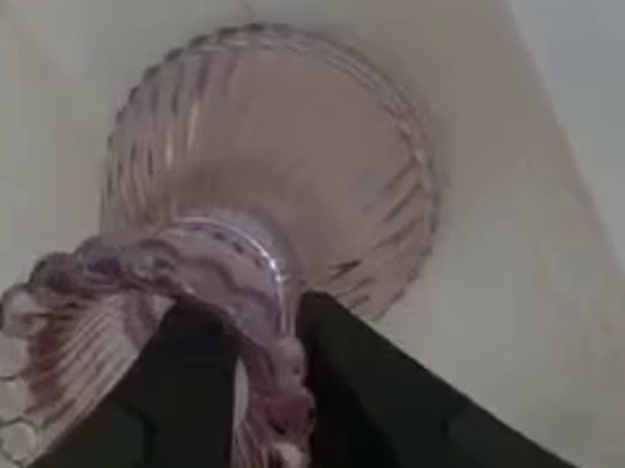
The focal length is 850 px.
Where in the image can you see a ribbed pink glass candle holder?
(247,234)

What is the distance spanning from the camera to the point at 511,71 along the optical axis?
165 millimetres

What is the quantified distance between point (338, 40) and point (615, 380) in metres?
0.087

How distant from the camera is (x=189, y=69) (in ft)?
0.527

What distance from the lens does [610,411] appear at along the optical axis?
0.183m

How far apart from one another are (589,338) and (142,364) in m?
0.121

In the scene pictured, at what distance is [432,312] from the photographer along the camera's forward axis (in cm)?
18.1

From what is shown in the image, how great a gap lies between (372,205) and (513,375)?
0.168 ft

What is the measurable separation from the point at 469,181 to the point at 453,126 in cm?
1.1

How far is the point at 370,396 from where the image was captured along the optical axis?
7.8 cm

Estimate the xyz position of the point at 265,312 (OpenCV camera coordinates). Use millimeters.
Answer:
(-6, 9, 100)

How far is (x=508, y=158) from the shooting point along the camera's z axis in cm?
17.0

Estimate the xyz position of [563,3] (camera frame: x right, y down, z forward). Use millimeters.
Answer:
(45, -42, 161)

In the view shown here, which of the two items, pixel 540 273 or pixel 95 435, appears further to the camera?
pixel 540 273

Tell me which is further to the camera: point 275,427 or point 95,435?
point 275,427

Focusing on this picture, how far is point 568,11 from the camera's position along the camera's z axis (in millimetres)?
161

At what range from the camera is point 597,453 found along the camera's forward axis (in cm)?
18.6
